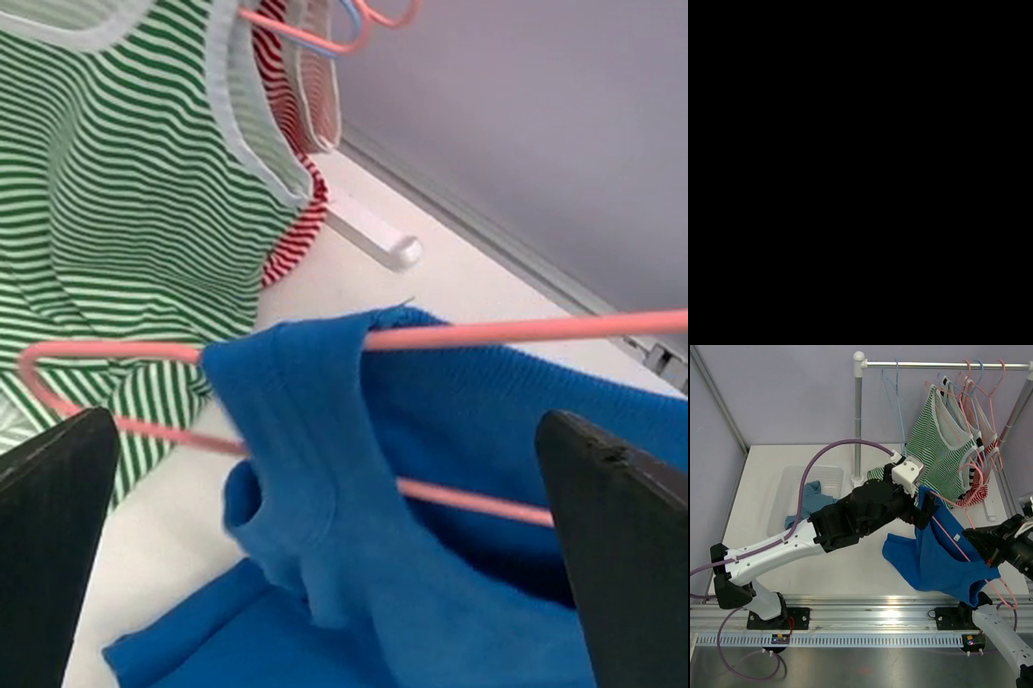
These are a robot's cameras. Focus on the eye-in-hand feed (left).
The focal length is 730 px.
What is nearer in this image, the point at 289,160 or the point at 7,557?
the point at 7,557

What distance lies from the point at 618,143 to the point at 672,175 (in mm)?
52

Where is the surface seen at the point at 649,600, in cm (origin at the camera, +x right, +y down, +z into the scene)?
(4.3, 3.6, 10.1)

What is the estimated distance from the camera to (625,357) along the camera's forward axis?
0.66m

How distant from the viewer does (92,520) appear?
5.45 inches

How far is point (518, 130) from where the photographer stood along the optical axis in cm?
68.1

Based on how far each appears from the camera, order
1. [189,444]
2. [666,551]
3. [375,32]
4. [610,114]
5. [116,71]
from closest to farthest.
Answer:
[666,551], [116,71], [189,444], [610,114], [375,32]

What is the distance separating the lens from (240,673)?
1.478ft

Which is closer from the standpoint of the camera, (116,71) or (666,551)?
(666,551)

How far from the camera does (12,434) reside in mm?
538

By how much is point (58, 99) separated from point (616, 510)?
453 millimetres

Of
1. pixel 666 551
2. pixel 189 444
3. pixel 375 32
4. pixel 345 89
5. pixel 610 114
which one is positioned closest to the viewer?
pixel 666 551

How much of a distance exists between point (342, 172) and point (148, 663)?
47.7 centimetres

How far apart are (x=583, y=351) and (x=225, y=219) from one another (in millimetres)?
354

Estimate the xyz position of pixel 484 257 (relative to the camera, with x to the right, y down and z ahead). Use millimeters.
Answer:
(135, -84, 694)

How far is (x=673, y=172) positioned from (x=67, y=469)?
0.60 meters

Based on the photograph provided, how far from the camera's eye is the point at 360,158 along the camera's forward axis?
0.77 m

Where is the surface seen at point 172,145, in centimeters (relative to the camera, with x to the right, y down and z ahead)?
(-10.5, -12.1, 43.9)

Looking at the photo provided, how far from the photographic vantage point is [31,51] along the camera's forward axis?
43.0cm

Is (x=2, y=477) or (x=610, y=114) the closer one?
(x=2, y=477)

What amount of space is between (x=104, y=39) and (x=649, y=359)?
53.6 centimetres

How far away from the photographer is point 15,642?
0.346 feet

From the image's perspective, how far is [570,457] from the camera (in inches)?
5.32
